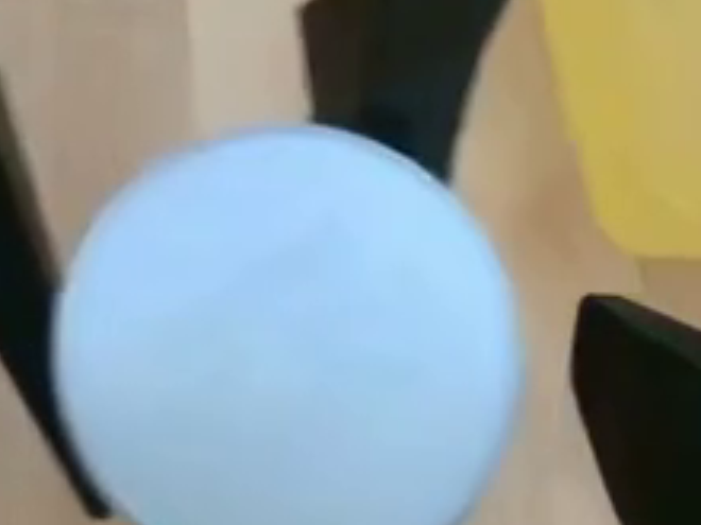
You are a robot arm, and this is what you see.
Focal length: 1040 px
the point at 342,272 distance from lens = 10.3 cm.
the point at 39,81 distance from lens = 32.6 cm.
the point at 648,440 distance from lens = 9.9 cm.
